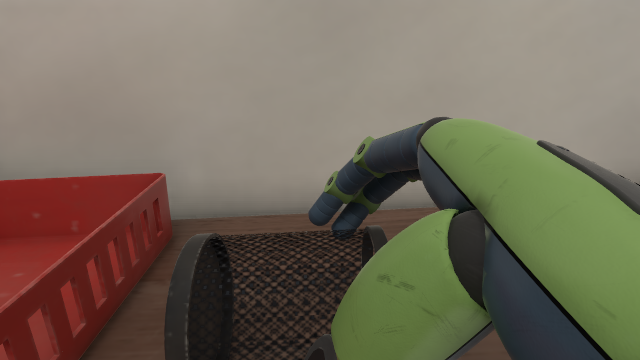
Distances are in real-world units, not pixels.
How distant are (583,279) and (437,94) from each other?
34.5 centimetres

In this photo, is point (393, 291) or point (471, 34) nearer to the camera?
point (393, 291)

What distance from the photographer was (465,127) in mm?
105

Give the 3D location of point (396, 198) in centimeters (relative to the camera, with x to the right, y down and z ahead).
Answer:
(8.6, 2.1, 40.9)

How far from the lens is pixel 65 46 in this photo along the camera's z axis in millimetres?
350

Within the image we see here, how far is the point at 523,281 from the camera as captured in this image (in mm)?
60

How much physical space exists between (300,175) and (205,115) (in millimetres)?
116

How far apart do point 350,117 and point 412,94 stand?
67 mm

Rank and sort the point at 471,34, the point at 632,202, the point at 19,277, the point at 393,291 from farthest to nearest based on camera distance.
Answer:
the point at 471,34, the point at 19,277, the point at 393,291, the point at 632,202

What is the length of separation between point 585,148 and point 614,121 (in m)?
0.04

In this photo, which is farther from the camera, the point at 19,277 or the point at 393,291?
the point at 19,277

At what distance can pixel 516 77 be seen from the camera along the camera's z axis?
368 mm

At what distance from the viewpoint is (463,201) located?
3.35 inches

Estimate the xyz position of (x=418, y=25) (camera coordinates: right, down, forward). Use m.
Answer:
(0.095, -0.148, 0.351)

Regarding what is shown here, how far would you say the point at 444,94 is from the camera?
373 mm

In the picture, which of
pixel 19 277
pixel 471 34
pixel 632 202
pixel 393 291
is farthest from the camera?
pixel 471 34

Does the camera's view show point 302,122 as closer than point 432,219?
No

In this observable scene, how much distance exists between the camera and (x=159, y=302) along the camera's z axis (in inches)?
10.38

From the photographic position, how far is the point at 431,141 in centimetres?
11.1

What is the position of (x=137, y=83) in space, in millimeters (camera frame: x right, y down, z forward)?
(-181, -96, 363)

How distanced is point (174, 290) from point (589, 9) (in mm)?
428

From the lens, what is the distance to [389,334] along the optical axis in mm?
82

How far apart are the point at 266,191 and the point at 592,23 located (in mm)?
365
